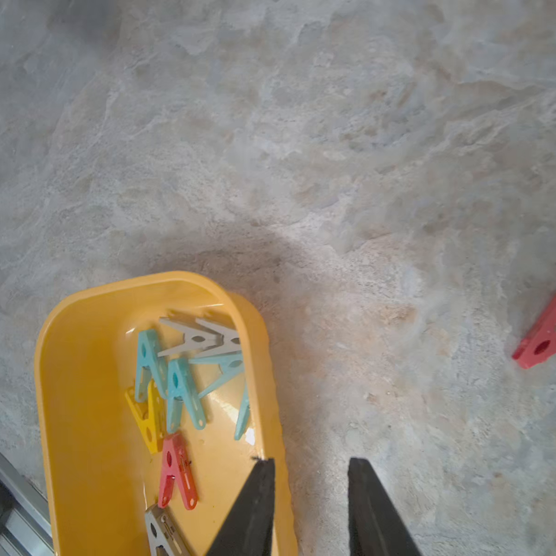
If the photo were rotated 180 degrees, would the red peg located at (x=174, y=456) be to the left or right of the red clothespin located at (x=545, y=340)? right
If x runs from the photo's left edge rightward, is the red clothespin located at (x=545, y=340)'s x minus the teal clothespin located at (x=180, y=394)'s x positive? yes
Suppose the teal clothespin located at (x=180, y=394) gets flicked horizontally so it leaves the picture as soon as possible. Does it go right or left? left
